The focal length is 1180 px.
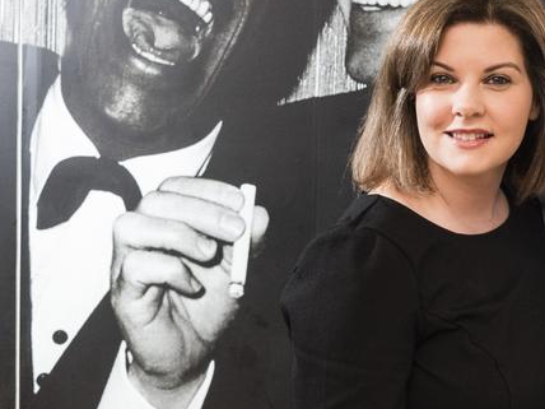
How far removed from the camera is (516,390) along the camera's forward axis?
62.8 inches

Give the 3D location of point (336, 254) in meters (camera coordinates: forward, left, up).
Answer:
(1.56, -0.09, -0.07)

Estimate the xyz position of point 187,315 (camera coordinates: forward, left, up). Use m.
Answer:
(3.15, 0.22, -0.29)

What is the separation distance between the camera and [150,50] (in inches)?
122

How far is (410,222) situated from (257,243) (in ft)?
5.16

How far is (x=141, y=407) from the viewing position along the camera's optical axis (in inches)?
125

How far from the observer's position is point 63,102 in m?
3.10

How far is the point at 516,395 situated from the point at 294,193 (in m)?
1.61

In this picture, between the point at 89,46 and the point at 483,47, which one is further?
the point at 89,46

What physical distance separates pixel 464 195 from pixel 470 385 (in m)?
0.28

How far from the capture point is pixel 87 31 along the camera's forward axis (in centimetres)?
309

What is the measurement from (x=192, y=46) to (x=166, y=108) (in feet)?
0.57

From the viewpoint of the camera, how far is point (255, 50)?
3115mm

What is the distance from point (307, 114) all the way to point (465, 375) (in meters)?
1.64

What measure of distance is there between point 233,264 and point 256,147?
0.31 meters

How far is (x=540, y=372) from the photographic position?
5.32 ft

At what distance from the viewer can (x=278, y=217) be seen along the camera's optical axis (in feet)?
10.3

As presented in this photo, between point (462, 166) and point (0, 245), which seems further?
point (0, 245)

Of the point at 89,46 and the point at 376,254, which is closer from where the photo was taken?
the point at 376,254

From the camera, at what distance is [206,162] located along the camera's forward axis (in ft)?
10.3

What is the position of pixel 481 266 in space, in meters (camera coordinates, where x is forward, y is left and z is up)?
(1.63, -0.29, -0.09)
